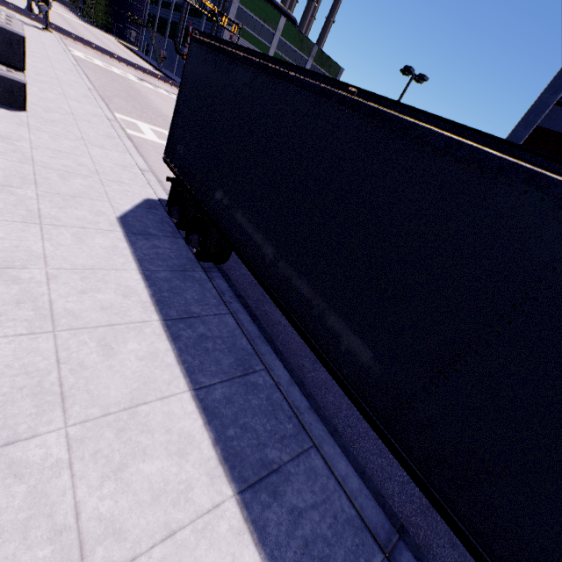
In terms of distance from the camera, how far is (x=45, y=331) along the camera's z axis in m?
3.34

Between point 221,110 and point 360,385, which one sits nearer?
point 360,385

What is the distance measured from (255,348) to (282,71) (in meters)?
4.17

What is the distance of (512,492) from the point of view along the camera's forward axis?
2230 millimetres

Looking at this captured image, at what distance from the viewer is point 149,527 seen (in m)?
2.39

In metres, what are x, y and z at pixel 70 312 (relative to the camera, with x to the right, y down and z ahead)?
(-2.76, 0.41, 3.69)

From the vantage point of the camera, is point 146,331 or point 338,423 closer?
point 146,331

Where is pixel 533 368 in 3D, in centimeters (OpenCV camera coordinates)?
(191, 66, 213)

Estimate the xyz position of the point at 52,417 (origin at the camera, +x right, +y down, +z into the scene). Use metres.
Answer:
(-2.20, 1.31, 2.70)

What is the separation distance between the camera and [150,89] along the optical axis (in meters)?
25.9

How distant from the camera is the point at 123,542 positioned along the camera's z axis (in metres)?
2.25

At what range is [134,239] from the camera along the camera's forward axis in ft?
18.4

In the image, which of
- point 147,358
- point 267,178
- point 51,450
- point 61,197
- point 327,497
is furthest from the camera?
point 61,197

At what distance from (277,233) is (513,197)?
2.73 metres

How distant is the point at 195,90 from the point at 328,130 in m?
4.10

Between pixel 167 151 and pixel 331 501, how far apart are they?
7773 mm

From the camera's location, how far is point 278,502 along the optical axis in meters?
2.97

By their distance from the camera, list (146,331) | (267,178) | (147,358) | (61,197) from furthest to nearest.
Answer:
(61,197) > (267,178) > (146,331) > (147,358)

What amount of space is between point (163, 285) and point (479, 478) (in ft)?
15.6

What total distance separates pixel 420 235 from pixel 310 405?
3.10 m

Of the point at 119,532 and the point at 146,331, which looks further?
the point at 146,331

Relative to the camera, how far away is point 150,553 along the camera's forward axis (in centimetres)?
227

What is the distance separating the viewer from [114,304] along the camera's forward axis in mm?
4109
